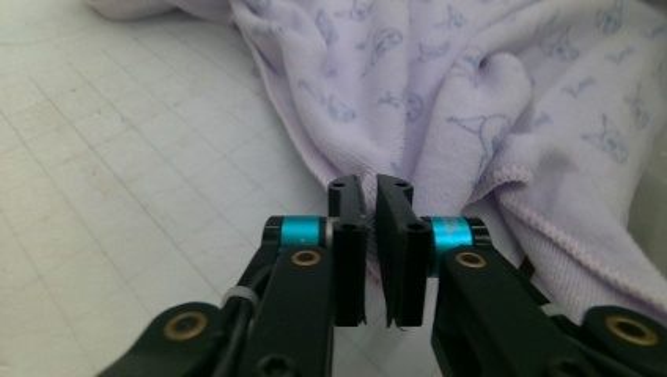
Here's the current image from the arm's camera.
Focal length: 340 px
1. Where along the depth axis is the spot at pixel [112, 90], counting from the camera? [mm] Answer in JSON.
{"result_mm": 180}
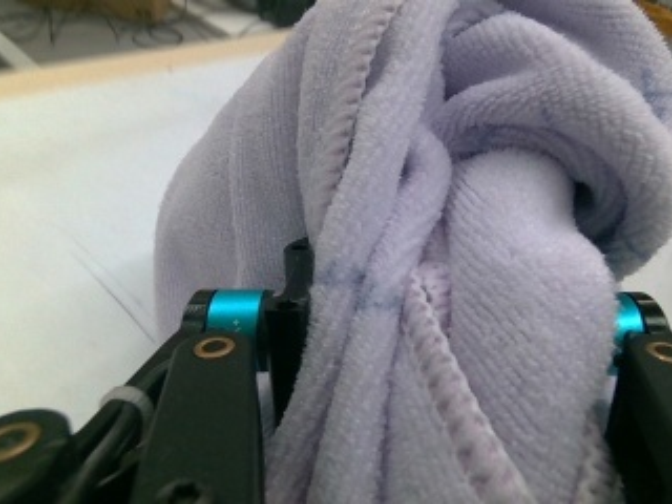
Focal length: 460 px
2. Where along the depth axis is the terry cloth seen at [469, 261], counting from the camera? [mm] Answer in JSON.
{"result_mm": 70}
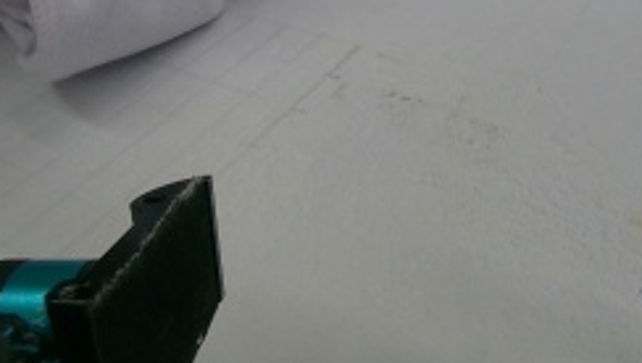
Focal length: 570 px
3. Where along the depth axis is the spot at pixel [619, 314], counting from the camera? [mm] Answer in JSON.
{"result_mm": 136}
